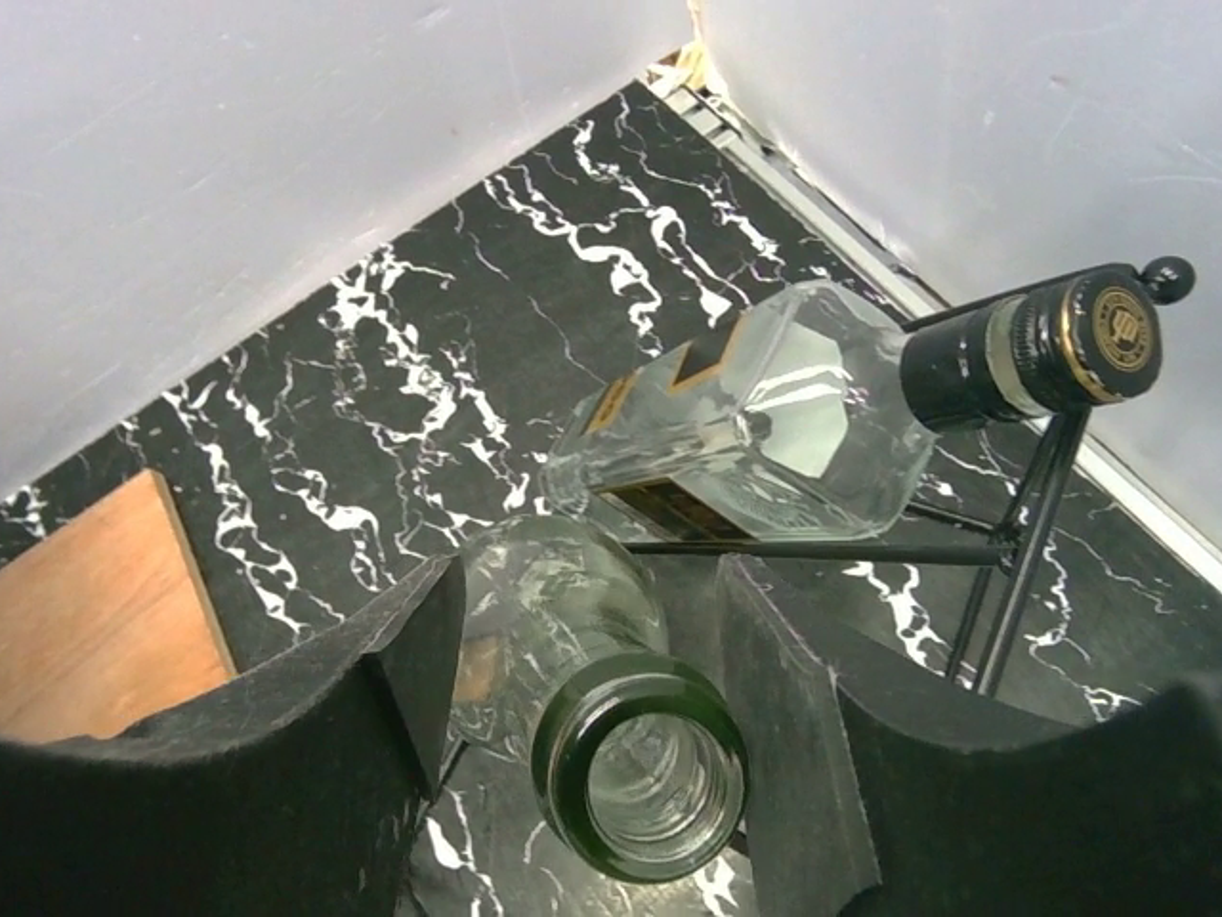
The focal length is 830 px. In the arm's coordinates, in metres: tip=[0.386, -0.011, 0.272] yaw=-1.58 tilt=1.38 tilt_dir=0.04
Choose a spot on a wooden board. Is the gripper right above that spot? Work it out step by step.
Wooden board: pixel (77, 644)
Where the gripper would land: (738, 771)
Gap right in the image ≈ -0.367 m
Gap up in the image ≈ 0.085 m
Image right, in the arm's axes = (cos(yaw), sin(yaw)) = (cos(-1.58), sin(-1.58)) = (-0.009, -1.000)
Image up, in the arm's axes = (-sin(yaw), cos(yaw)) = (1.000, -0.009)
Move = gap right · image right + gap up · image up = -0.367 · (-0.009, -1.000) + 0.085 · (1.000, -0.009) = (0.088, 0.366) m
Target = tip + move = (0.386, -0.011) + (0.088, 0.366) = (0.474, 0.355) m
Distance to move = √(0.088² + 0.366²) = 0.376 m
Lined up (within 0.02 m)? 0.376 ≥ 0.02, so no
